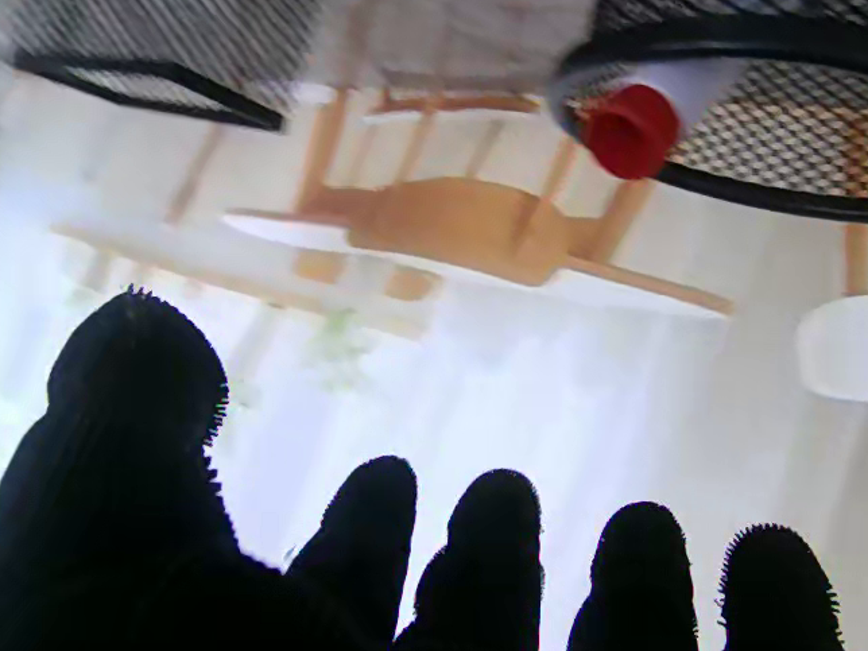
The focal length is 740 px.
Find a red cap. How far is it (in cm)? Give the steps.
Position in the image: (628, 126)
Edges: (601, 165), (667, 99)
Size in pixels = sqrt((667 - 601)**2 + (165 - 99)**2) = 93 px
True size ~ 1.4 cm
Distance = focal length * true size / size in pixels = 740 * 1.4 / 93 = 11.1 cm
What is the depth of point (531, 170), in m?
0.438
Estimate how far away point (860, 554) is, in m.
0.286
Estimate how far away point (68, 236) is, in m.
0.717
